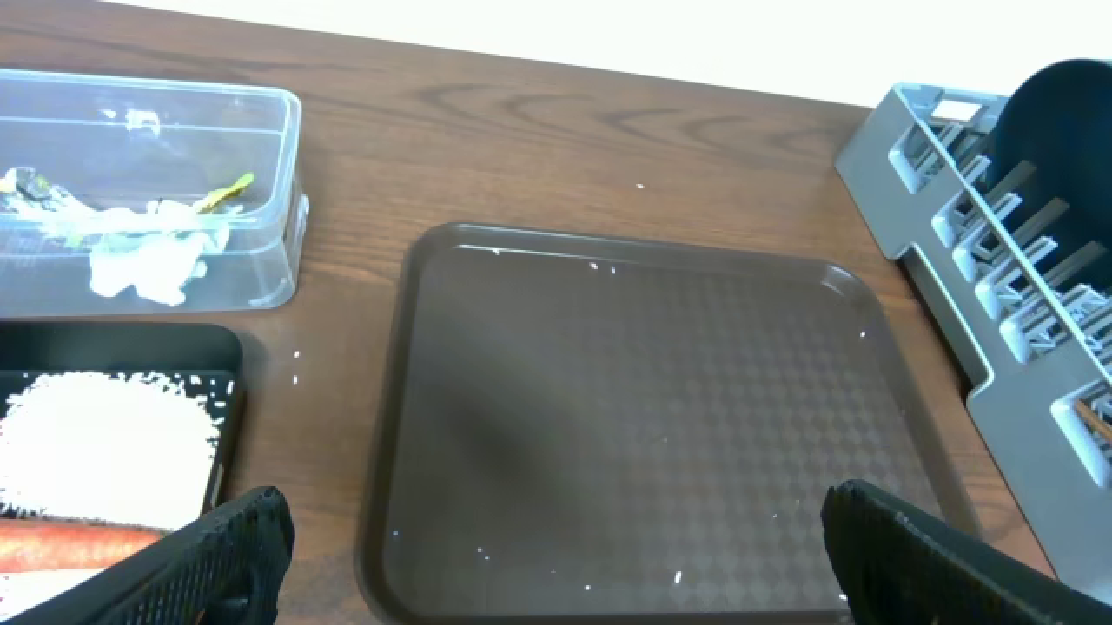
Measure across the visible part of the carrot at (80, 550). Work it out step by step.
Real span: about 2.1 cm
Edge pixels: (80, 525), (80, 568)
Apparent span = 568 - 525 = 43 px
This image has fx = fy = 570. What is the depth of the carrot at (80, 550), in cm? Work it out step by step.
Depth = focal length * real span / apparent span = 570 * 2.1 / 43 = 27.8 cm
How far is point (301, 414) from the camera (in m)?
0.360
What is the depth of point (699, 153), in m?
0.600
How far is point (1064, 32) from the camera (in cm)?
65.8
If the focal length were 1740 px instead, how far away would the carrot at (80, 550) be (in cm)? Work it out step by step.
Depth = focal length * real span / apparent span = 1740 * 2.1 / 43 = 85.0 cm
